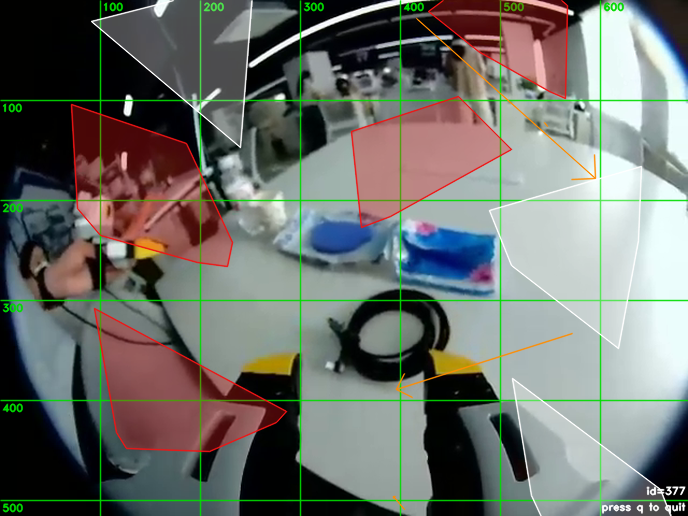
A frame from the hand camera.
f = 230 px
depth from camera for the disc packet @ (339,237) It's roughly 36.0 cm from the lens.
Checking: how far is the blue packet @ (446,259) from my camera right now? I'd estimate 27.0 cm.
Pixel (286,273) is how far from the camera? Roughly 34.1 cm.
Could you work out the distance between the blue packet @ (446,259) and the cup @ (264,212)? Approximately 30.2 cm.
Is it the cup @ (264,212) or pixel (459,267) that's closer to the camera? That would be pixel (459,267).
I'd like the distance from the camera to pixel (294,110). I'd say 331.7 cm.
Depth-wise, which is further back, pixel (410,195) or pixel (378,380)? I think pixel (410,195).
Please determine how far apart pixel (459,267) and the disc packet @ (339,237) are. 18.7 cm or so.
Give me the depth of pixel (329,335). Looks like 24.5 cm.
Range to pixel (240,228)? Its depth is about 50.7 cm.
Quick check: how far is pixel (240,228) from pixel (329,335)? The distance is about 39.4 cm.
